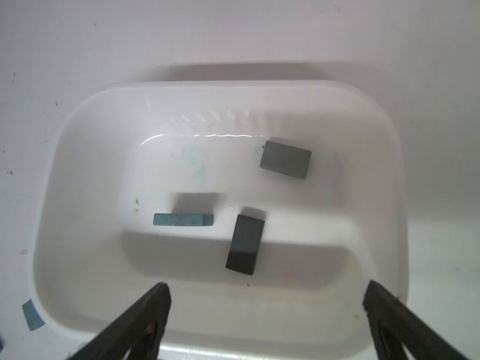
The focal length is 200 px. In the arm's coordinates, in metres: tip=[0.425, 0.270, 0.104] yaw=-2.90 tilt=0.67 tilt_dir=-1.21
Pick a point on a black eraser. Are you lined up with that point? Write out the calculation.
Black eraser: at (245, 244)
Going straight down, the gripper lands at: (275, 259)
Error right in the image ≈ -0.026 m
Error up in the image ≈ 0.013 m
Image right, in the arm's axes = (cos(yaw), sin(yaw)) = (cos(-2.90), sin(-2.90)) = (-0.971, -0.239)
Image up, in the arm's axes = (-sin(yaw), cos(yaw)) = (0.239, -0.971)
Move = error right × image right + error up × image up = -0.026 × (-0.971, -0.239) + 0.013 × (0.239, -0.971) = (0.028, -0.006) m
Target = tip + move = (0.425, 0.270) + (0.028, -0.006) = (0.453, 0.264) m
Distance to move = √(0.028² + (-0.006)²) = 0.029 m
Lined up (within 0.02 m)? 0.029 ≥ 0.02, so no
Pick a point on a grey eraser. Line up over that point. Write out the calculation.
Grey eraser: at (286, 159)
Going straight down, the gripper lands at: (275, 259)
Error right in the image ≈ 0.010 m
Error up in the image ≈ 0.084 m
Image right, in the arm's axes = (cos(yaw), sin(yaw)) = (cos(-2.90), sin(-2.90)) = (-0.971, -0.239)
Image up, in the arm's axes = (-sin(yaw), cos(yaw)) = (0.239, -0.971)
Move = error right × image right + error up × image up = 0.010 × (-0.971, -0.239) + 0.084 × (0.239, -0.971) = (0.010, -0.084) m
Target = tip + move = (0.425, 0.270) + (0.010, -0.084) = (0.435, 0.186) m
Distance to move = √(0.010² + (-0.084)²) = 0.085 m
Lined up before the move (within 0.02 m)? 0.085 ≥ 0.02, so no
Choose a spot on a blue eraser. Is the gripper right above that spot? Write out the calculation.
Blue eraser: at (182, 219)
Going straight down, the gripper lands at: (275, 259)
Error right in the image ≈ -0.078 m
Error up in the image ≈ 0.032 m
Image right, in the arm's axes = (cos(yaw), sin(yaw)) = (cos(-2.90), sin(-2.90)) = (-0.971, -0.239)
Image up, in the arm's axes = (-sin(yaw), cos(yaw)) = (0.239, -0.971)
Move = error right × image right + error up × image up = -0.078 × (-0.971, -0.239) + 0.032 × (0.239, -0.971) = (0.083, -0.012) m
Target = tip + move = (0.425, 0.270) + (0.083, -0.012) = (0.508, 0.258) m
Distance to move = √(0.083² + (-0.012)²) = 0.084 m
Lined up (within 0.02 m)? 0.084 ≥ 0.02, so no
